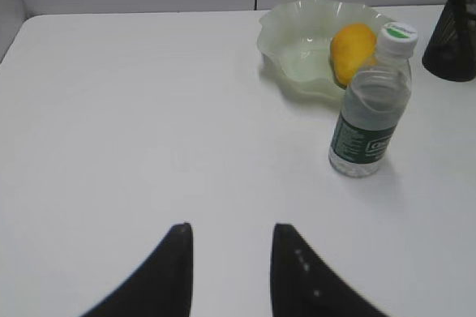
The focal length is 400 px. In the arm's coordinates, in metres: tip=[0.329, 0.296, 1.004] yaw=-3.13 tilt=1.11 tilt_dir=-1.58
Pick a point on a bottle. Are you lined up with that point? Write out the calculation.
Bottle: pixel (378, 92)
Going straight down, the gripper lands: below the picture
Gap right in the picture ≈ 0.143 m
Gap up in the picture ≈ 0.229 m
Picture right, in the arm's axes = (cos(yaw), sin(yaw)) = (cos(-3.13), sin(-3.13)) = (-1.000, -0.012)
Picture up, in the arm's axes = (-sin(yaw), cos(yaw)) = (0.012, -1.000)
Move = gap right × picture right + gap up × picture up = 0.143 × (-1.000, -0.012) + 0.229 × (0.012, -1.000) = (-0.140, -0.231) m
Target = tip + move = (0.329, 0.296) + (-0.140, -0.231) = (0.189, 0.065) m
Length of the move = √((-0.140)² + (-0.231)²) = 0.270 m
Lined up (within 0.02 m)? 0.270 ≥ 0.02, so no
